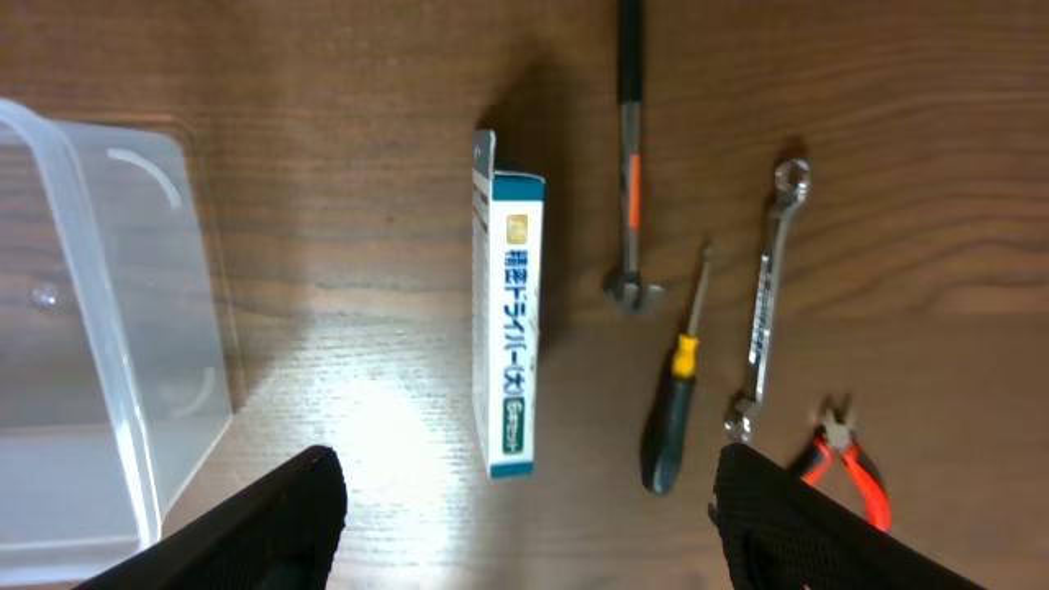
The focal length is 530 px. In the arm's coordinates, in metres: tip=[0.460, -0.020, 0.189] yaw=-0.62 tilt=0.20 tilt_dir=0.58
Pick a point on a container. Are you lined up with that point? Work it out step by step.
Container: at (115, 392)
Going straight down, the gripper lands at: (498, 305)
Offset right in the image: about -0.139 m
Offset up in the image: about -0.026 m
Image right, in the arm's axes = (cos(yaw), sin(yaw)) = (cos(-0.62), sin(-0.62)) = (0.814, -0.581)
Image up, in the arm's axes = (-sin(yaw), cos(yaw)) = (0.581, 0.814)
Move = offset right * image right + offset up * image up = -0.139 * (0.814, -0.581) + (-0.026) * (0.581, 0.814) = (-0.128, 0.060) m
New position = tip + move = (0.460, -0.020) + (-0.128, 0.060) = (0.332, 0.040) m
Length of the move = sqrt((-0.128)^2 + 0.060^2) = 0.141 m
Lined up (within 0.02 m)? 0.141 >= 0.02, so no
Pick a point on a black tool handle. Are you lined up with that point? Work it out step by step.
Black tool handle: at (667, 420)
Going straight down, the gripper lands at: (498, 305)
Offset right in the image: about 0.098 m
Offset up in the image: about -0.087 m
Image right, in the arm's axes = (cos(yaw), sin(yaw)) = (cos(-0.62), sin(-0.62)) = (0.814, -0.581)
Image up, in the arm's axes = (-sin(yaw), cos(yaw)) = (0.581, 0.814)
Move = offset right * image right + offset up * image up = 0.098 * (0.814, -0.581) + (-0.087) * (0.581, 0.814) = (0.029, -0.128) m
New position = tip + move = (0.460, -0.020) + (0.029, -0.128) = (0.489, -0.148) m
Length of the move = sqrt(0.029^2 + (-0.128)^2) = 0.131 m
Lined up (within 0.02 m)? 0.131 >= 0.02, so no
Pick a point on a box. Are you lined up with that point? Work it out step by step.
Box: at (508, 190)
Going straight down, the gripper lands at: (498, 305)
Offset right in the image: about 0.003 m
Offset up in the image: about 0.045 m
Image right, in the arm's axes = (cos(yaw), sin(yaw)) = (cos(-0.62), sin(-0.62)) = (0.814, -0.581)
Image up, in the arm's axes = (-sin(yaw), cos(yaw)) = (0.581, 0.814)
Move = offset right * image right + offset up * image up = 0.003 * (0.814, -0.581) + 0.045 * (0.581, 0.814) = (0.029, 0.035) m
New position = tip + move = (0.460, -0.020) + (0.029, 0.035) = (0.489, 0.015) m
Length of the move = sqrt(0.029^2 + 0.035^2) = 0.045 m
Lined up (within 0.02 m)? 0.045 >= 0.02, so no
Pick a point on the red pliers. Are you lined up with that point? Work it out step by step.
Red pliers: at (836, 436)
Going straight down, the gripper lands at: (498, 305)
Offset right in the image: about 0.208 m
Offset up in the image: about -0.105 m
Image right, in the arm's axes = (cos(yaw), sin(yaw)) = (cos(-0.62), sin(-0.62)) = (0.814, -0.581)
Image up, in the arm's axes = (-sin(yaw), cos(yaw)) = (0.581, 0.814)
Move = offset right * image right + offset up * image up = 0.208 * (0.814, -0.581) + (-0.105) * (0.581, 0.814) = (0.108, -0.206) m
New position = tip + move = (0.460, -0.020) + (0.108, -0.206) = (0.568, -0.226) m
Length of the move = sqrt(0.108^2 + (-0.206)^2) = 0.233 m
Lined up (within 0.02 m)? 0.233 >= 0.02, so no
